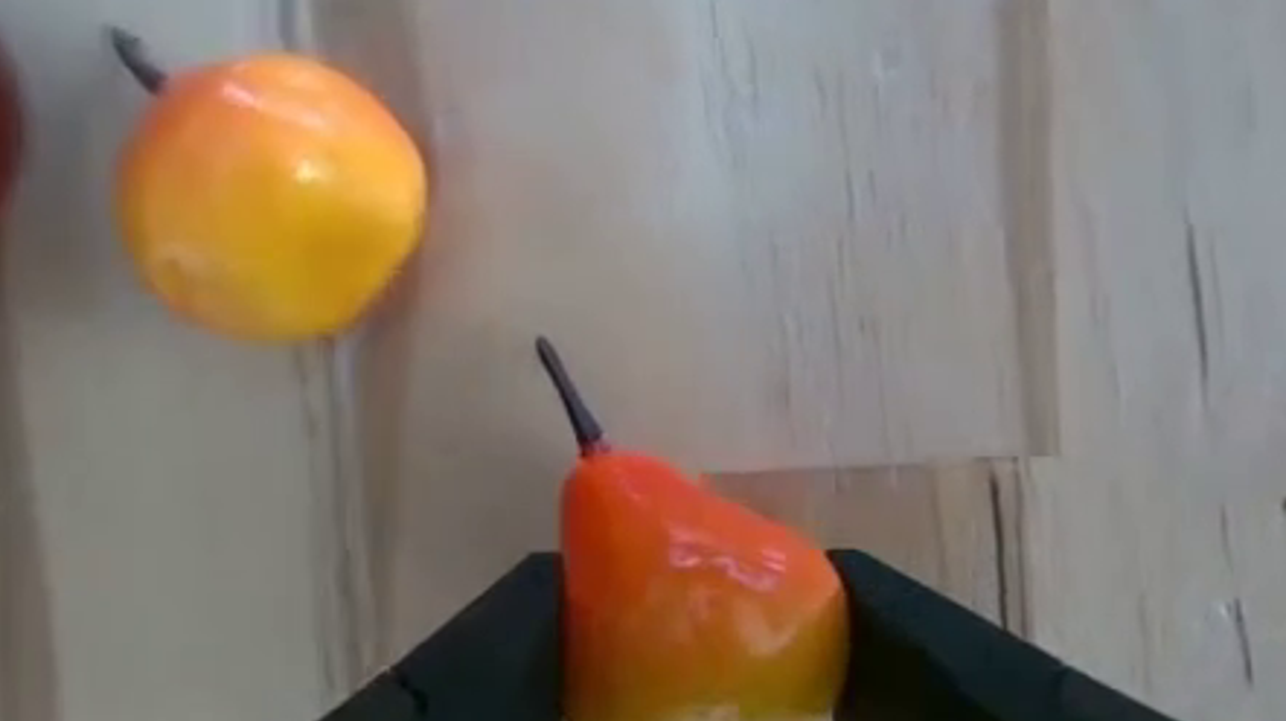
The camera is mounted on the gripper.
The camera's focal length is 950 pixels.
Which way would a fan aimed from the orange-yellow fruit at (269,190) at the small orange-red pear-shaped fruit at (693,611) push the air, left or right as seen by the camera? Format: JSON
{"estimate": "right"}
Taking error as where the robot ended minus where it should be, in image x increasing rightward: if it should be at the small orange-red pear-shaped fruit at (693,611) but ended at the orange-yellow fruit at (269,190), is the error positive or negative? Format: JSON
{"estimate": "negative"}
